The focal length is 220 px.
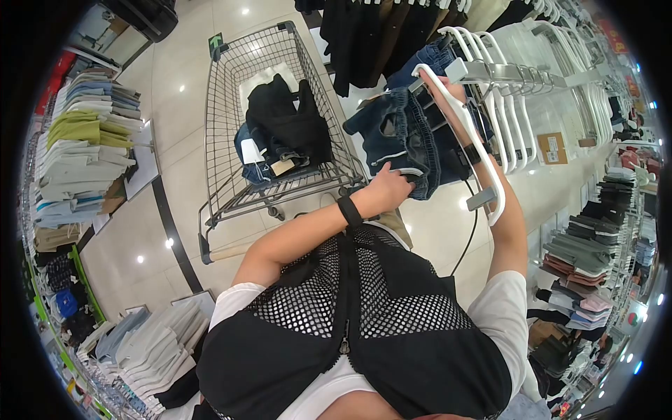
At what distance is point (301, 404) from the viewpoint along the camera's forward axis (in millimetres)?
134

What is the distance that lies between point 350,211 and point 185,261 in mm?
1666

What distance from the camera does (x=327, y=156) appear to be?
0.82 m

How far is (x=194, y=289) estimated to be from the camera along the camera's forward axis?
1.40 m

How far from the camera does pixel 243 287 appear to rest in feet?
0.96

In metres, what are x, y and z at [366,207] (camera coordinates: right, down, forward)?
(0.040, -0.018, 0.400)

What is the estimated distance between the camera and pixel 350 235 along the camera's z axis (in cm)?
43.8

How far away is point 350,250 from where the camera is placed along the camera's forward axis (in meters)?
0.38

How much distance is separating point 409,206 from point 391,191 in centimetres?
104.6

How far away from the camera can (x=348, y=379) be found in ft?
0.51

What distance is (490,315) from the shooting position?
0.23 meters

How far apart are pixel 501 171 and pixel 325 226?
348 millimetres

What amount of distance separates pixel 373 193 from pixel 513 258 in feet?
0.97

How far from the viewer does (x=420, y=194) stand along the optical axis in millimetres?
444

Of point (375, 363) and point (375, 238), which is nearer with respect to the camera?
point (375, 363)

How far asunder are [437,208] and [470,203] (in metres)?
1.16

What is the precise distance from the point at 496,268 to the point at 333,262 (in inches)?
11.50

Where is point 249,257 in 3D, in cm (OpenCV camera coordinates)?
(-17.2, 7.4, 36.0)

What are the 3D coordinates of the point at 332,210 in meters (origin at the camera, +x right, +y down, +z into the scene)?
(-0.023, -0.012, 0.403)
